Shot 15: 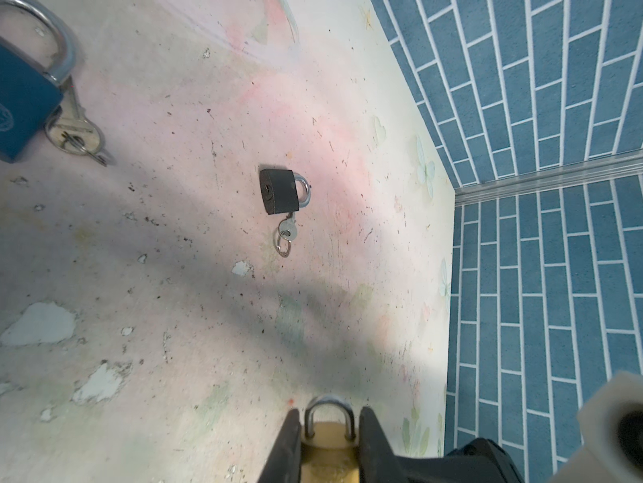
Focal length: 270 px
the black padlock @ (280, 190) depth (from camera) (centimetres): 21.5
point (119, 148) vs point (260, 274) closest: point (119, 148)
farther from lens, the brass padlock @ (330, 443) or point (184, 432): point (184, 432)
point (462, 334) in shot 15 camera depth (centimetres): 61.6
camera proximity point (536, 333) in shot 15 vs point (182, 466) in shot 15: point (182, 466) in shot 15
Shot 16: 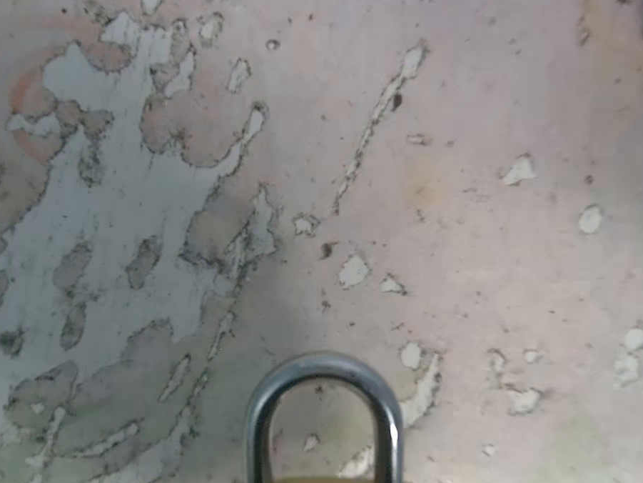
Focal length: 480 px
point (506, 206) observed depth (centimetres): 12.4
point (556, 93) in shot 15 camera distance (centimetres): 48.0
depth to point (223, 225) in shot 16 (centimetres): 11.5
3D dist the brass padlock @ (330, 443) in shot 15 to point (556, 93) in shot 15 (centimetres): 64.4
